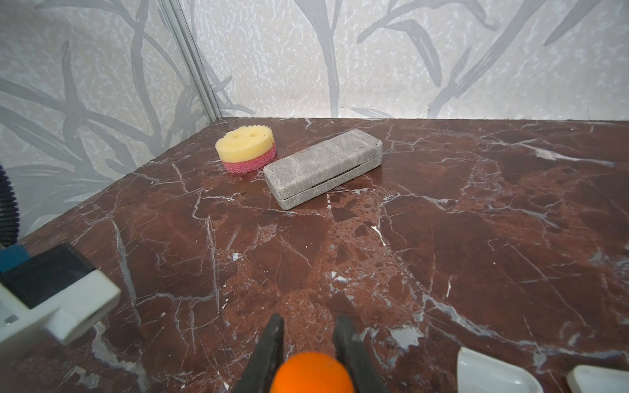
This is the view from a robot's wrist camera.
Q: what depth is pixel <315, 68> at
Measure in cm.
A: 49.0 centimeters.
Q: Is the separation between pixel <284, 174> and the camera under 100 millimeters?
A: Nope.
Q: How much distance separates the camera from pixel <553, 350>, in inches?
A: 5.5 inches.
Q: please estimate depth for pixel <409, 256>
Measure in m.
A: 0.205 meters.
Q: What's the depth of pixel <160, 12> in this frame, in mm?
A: 535 millimeters.
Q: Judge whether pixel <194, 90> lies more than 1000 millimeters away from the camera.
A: Nope.
